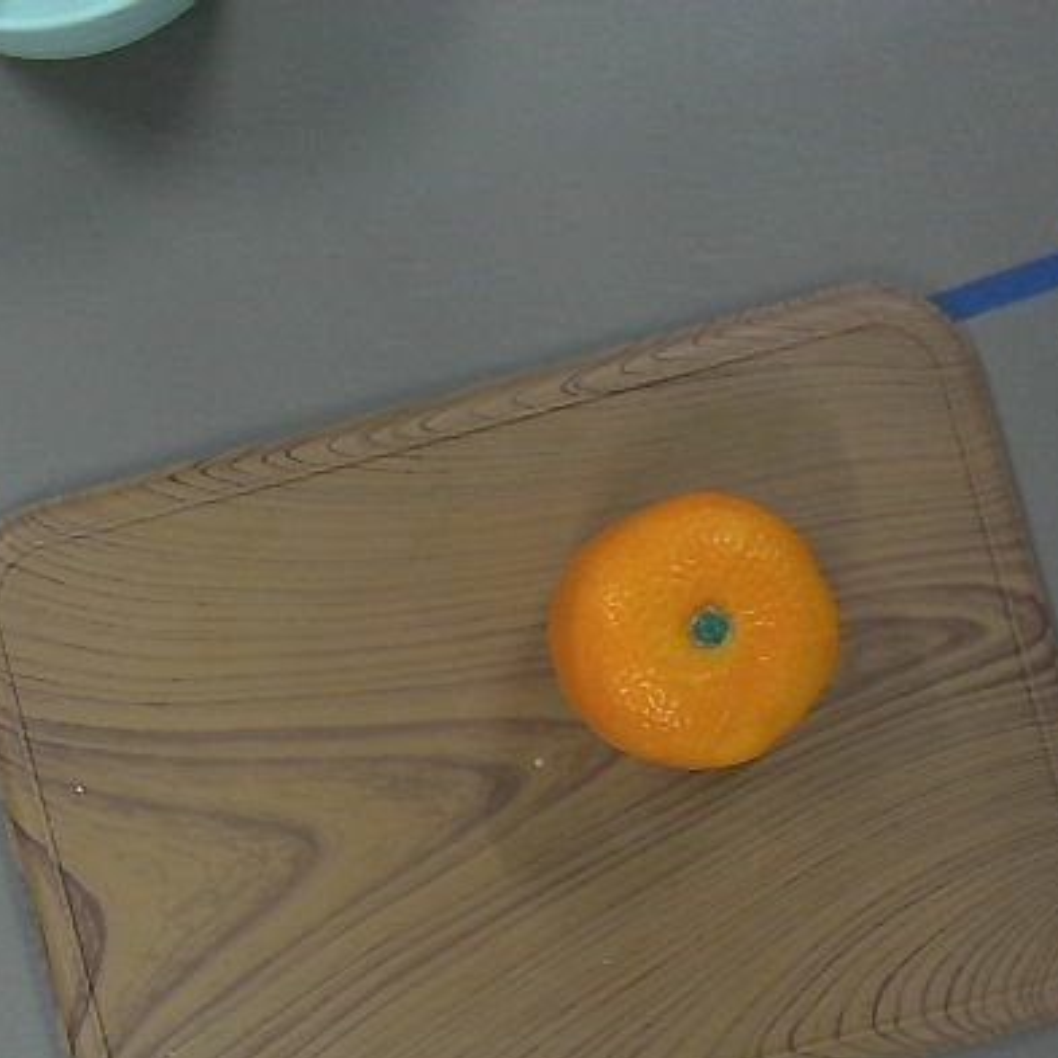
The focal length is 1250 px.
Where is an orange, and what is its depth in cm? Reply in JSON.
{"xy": [693, 625], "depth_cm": 29.9}
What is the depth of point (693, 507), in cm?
30.7
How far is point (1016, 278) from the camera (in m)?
0.366
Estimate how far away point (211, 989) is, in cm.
34.4
